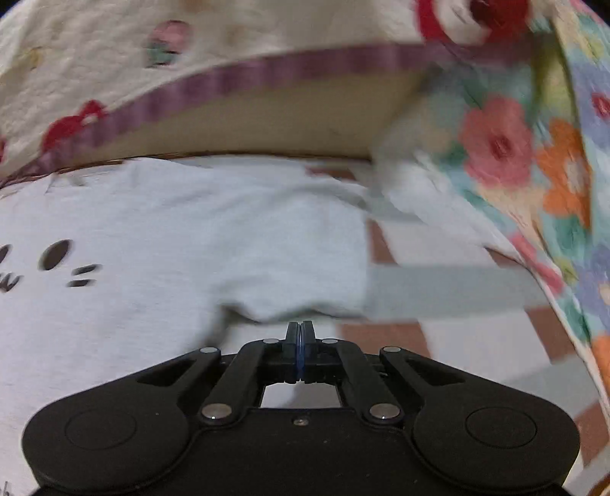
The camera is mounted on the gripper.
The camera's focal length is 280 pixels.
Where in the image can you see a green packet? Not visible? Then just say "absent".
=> absent
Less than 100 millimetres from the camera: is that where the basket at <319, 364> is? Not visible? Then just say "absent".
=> absent
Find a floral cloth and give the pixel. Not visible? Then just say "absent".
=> <534, 172>
